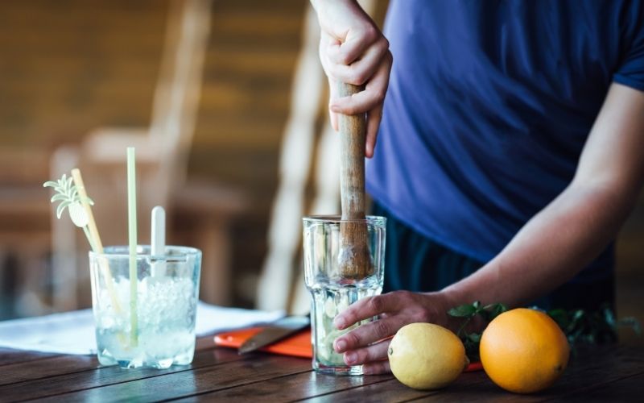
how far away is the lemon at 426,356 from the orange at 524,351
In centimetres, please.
Roughly 8.4 cm
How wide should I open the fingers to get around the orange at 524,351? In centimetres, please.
Roughly 7.6 cm
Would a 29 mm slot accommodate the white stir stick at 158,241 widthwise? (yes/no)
Yes
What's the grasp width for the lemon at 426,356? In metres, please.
Roughly 0.057 m
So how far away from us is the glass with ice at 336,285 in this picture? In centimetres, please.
Roughly 126.4 cm
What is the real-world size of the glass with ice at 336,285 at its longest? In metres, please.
Roughly 0.138 m
